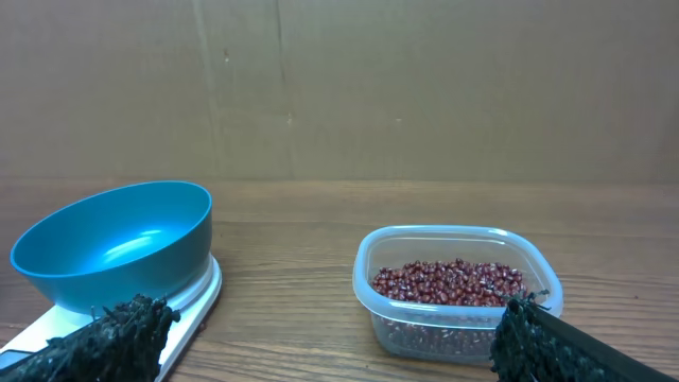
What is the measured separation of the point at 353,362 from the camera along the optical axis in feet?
0.957

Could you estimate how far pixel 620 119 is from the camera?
534mm

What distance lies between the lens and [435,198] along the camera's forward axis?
0.555 m

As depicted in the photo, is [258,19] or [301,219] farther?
[258,19]

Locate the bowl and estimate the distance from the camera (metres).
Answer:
[118,244], 0.384 metres

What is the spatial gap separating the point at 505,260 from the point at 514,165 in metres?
0.317

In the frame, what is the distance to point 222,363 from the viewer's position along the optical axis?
29.6cm

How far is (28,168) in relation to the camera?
735mm

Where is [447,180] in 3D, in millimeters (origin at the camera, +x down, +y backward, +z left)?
(-15, -614, -197)

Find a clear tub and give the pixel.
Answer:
(446, 329)

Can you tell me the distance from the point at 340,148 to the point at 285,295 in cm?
31.9

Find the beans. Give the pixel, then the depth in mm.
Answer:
(451, 280), 304 mm

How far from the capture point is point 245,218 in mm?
527

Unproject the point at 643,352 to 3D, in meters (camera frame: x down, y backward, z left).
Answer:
(0.136, -0.285, -0.256)

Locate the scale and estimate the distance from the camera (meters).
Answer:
(196, 302), 0.333 meters

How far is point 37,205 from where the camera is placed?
61.3cm

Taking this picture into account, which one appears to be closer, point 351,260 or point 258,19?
point 351,260

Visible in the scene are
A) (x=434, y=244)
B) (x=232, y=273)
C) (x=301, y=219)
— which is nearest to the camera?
(x=434, y=244)

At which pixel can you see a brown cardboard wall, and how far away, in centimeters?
(340, 85), 57.6 centimeters

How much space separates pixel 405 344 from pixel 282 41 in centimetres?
48.6

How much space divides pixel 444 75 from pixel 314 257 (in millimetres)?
351

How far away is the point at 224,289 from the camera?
1.254ft
